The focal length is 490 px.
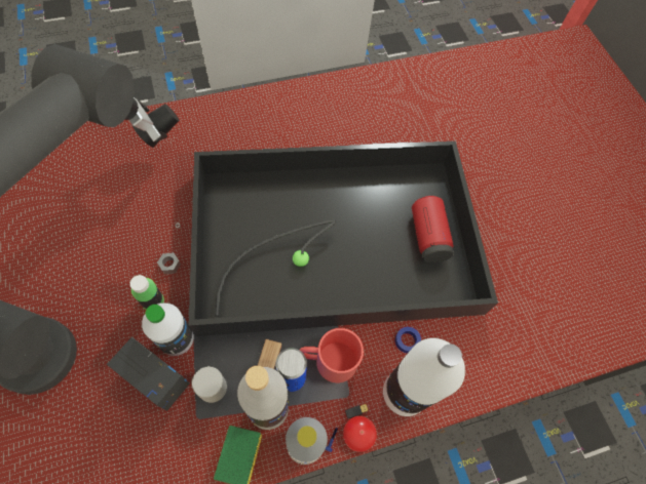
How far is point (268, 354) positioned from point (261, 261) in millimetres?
206

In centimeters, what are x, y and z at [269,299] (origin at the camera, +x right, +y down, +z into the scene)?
(-11.1, 12.1, 101.2)

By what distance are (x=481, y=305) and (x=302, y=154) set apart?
508 millimetres

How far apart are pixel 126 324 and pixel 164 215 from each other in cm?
25.6

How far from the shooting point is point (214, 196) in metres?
1.117

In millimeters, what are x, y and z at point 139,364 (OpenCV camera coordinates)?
(-329, 219, 868)

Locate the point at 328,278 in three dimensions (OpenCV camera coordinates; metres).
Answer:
(0.011, 0.078, 1.040)

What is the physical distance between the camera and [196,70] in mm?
2501

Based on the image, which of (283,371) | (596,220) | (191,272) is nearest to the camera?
(283,371)

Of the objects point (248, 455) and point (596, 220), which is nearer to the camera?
point (248, 455)

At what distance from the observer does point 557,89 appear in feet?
4.346

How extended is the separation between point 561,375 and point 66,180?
1156 mm

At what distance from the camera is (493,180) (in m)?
1.179

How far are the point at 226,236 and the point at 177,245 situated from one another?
0.354 feet

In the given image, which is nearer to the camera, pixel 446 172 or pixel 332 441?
pixel 332 441

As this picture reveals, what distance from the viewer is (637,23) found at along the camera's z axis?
4.219ft

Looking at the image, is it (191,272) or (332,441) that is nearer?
(332,441)

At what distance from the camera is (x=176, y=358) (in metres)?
0.952

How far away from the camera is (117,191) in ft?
3.656

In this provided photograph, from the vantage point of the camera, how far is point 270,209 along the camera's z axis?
110.8cm

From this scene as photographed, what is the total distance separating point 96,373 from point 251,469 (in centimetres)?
35.4

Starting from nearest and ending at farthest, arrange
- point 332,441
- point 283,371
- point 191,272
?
1. point 283,371
2. point 332,441
3. point 191,272

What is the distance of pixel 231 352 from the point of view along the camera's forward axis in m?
0.963
